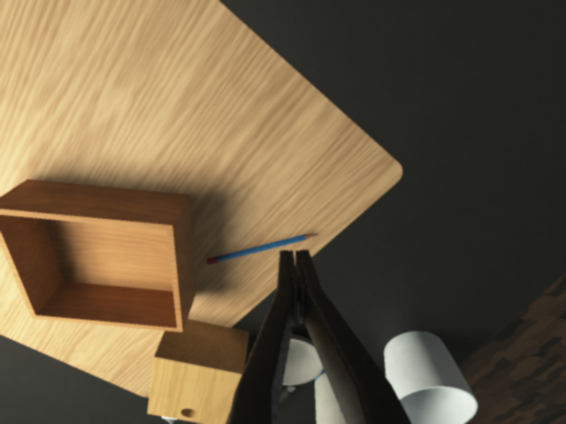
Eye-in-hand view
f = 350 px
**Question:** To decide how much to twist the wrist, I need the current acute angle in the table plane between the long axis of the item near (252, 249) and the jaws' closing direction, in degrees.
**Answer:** 19°

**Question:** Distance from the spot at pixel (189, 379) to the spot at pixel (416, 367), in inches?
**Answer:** 10.4 inches

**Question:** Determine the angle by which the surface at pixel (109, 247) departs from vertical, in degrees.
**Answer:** 90°

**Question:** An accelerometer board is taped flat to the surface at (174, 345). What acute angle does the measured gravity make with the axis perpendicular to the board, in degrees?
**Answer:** 90°

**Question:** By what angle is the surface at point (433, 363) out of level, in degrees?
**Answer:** 84°

